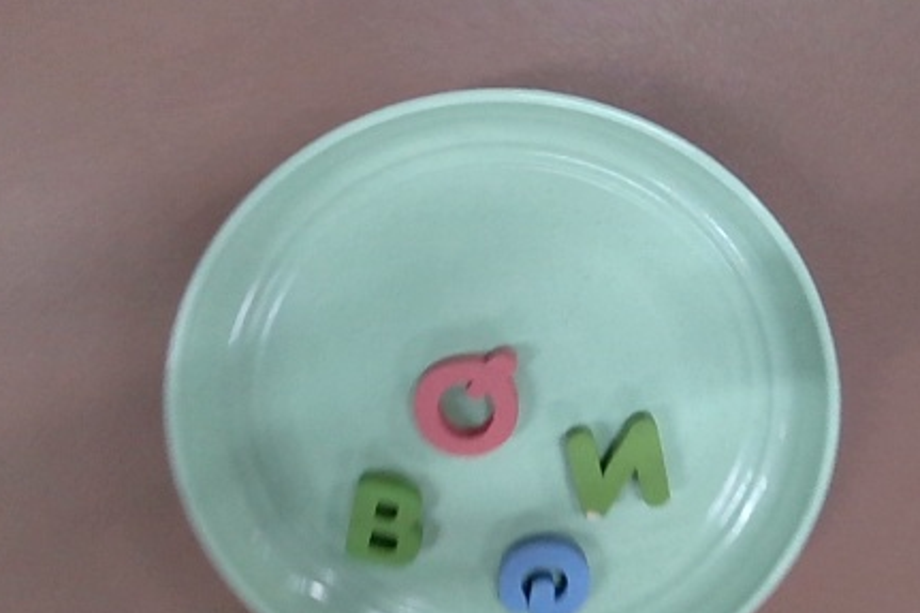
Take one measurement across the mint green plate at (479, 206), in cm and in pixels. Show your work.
True size ≈ 19.5 cm
Edges: (165, 401), (839, 401)
Size in pixels = 839 - 165 = 674 px
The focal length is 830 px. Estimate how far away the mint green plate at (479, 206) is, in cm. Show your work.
Distance from the camera = focal length * true size / size in pixels = 830 * 19.5 / 674 = 24.0 cm
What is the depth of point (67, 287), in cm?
25.3
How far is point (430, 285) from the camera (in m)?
0.25
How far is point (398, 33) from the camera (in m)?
0.23
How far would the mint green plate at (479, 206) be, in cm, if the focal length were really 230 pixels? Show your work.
Distance from the camera = focal length * true size / size in pixels = 230 * 19.5 / 674 = 6.7 cm
